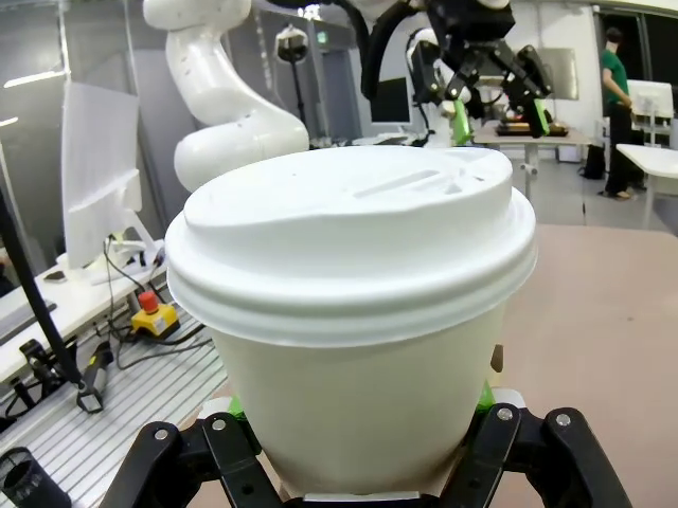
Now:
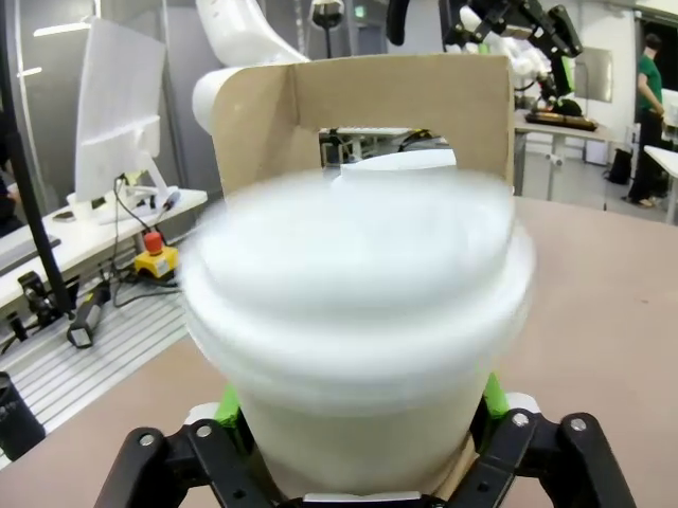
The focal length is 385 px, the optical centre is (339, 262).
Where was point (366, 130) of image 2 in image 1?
hidden
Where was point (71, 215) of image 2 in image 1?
[62, 275]
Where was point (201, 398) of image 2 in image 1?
hidden
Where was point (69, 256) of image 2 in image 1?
[68, 321]
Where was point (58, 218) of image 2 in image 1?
[50, 279]
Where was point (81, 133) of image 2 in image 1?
[66, 200]
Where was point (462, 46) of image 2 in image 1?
[438, 104]
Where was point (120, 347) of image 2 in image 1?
[131, 410]
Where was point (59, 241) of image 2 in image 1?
[55, 305]
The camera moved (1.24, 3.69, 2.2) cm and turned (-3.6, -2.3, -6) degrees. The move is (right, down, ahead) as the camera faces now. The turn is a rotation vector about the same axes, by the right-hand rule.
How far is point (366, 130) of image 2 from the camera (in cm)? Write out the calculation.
Same point in image 1: hidden, so can't triangulate
Depth by eye ≈ 203.6 cm
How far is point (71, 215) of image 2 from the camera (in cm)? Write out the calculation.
Same point in image 1: (62, 275)
Lens distortion: too large to triangulate
Depth by eye ≈ 94.9 cm
